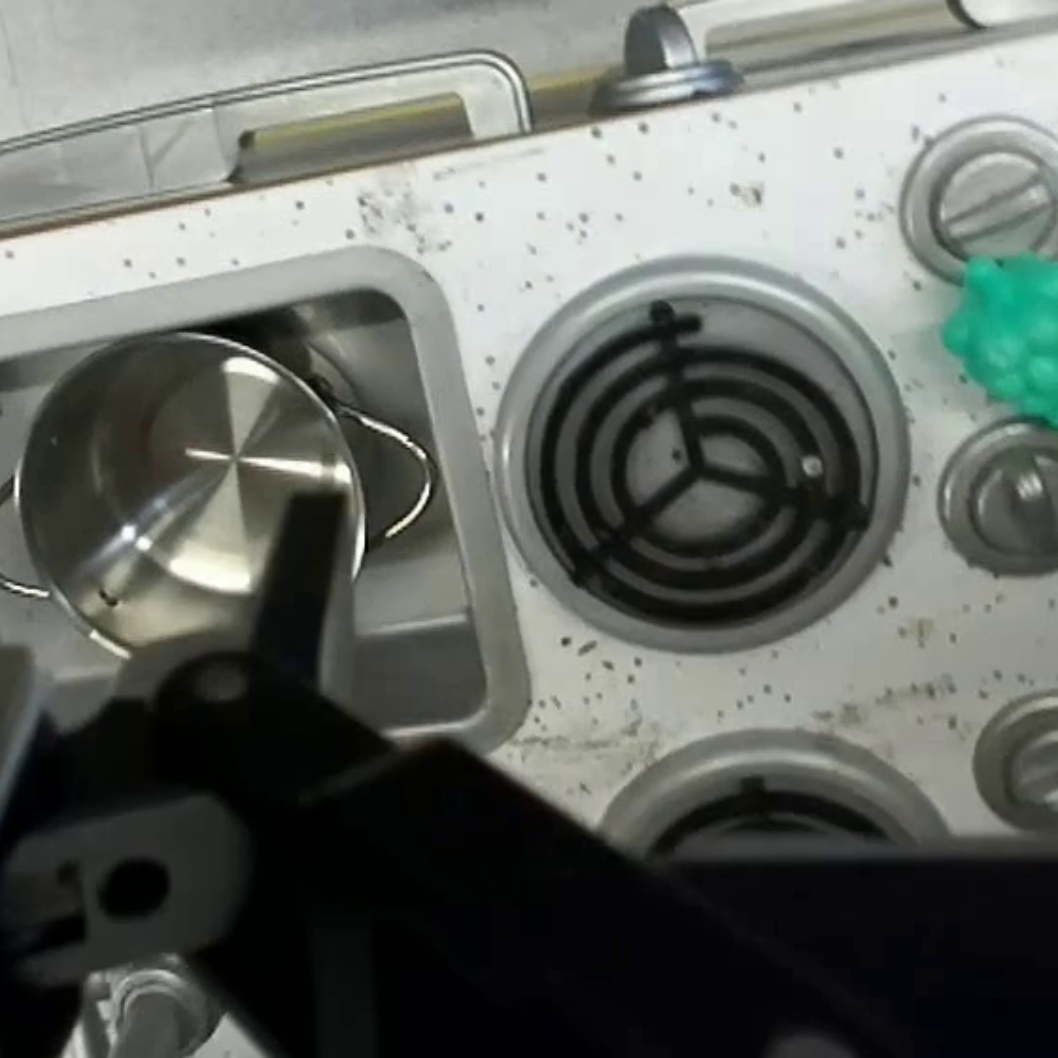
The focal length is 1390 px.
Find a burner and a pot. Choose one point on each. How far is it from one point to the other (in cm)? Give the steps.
Burner: at (705, 469), depth ≈ 45.1 cm
Pot: at (184, 431), depth ≈ 50.3 cm
Gap across the image ≈ 18.1 cm
Depth gap = 50.3 - 45.1 = 5.2 cm
Total distance = √(gap across the image² + depth gap²) = √(18.1² + 5.2²) = 18.8 cm
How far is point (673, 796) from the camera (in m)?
0.482
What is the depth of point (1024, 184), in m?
0.416
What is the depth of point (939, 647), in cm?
46.0
